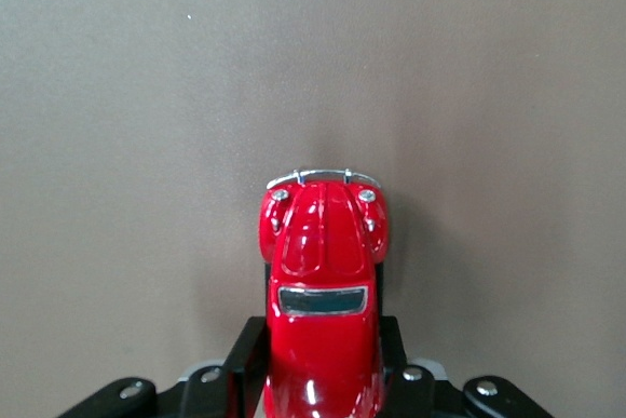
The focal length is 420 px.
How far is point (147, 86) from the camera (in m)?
0.156
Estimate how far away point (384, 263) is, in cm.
16.7
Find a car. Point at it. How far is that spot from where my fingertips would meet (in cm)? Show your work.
Where the fingertips would meet: pixel (321, 339), depth ~ 16.4 cm
Car: pixel (324, 218), depth ~ 13.0 cm
Ahead = object depth - fingertip depth = 13.0 - 16.4 = -3.4 cm
Right of the fingertips ~ 0.3 cm
Down from the fingertips ~ -5.0 cm
Distance = sqrt(ahead**2 + right**2 + down**2) = sqrt((-3.4)**2 + 0.3**2 + (-5.0)**2) = 6.1 cm
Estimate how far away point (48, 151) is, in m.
0.157
